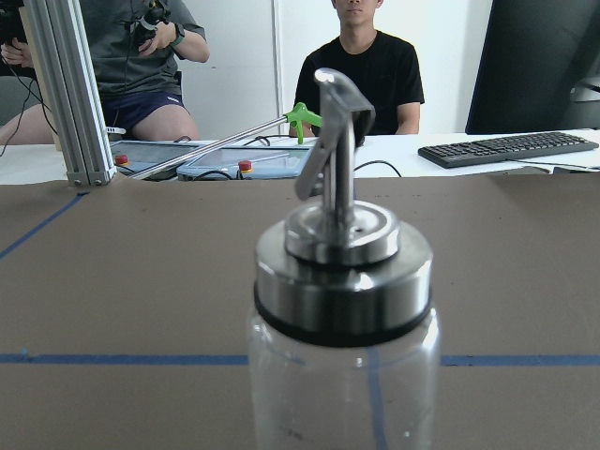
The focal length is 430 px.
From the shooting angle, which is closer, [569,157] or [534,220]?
[534,220]

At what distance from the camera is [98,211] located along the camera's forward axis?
23.37 inches

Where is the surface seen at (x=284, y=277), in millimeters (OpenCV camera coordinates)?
(-4, 14, 110)

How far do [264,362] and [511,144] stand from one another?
46.51 inches

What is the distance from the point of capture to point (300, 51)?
244.5 cm

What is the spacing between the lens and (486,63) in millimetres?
697

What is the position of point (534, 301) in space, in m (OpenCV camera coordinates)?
(0.201, 0.067, 0.373)

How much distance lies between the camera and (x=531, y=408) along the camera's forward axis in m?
0.271

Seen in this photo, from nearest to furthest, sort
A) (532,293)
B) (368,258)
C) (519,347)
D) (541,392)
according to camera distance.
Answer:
(368,258) < (541,392) < (519,347) < (532,293)

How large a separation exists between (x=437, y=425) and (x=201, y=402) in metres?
0.150

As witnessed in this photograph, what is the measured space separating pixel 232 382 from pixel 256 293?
0.203 m

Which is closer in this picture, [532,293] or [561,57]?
[532,293]

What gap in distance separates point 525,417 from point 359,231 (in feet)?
0.742

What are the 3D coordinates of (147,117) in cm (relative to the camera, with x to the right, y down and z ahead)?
(-54.0, -37.3, 152.5)

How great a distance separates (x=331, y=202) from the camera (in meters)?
0.118

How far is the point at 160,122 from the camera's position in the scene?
1484mm

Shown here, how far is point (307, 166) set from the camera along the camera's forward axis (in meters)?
0.120

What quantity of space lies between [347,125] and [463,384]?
24.8cm

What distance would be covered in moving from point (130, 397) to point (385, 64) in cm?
159.3

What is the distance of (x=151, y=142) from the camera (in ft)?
4.033

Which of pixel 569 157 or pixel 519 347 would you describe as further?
pixel 569 157

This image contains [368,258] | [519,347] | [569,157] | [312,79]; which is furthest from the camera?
[312,79]

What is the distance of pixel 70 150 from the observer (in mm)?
647
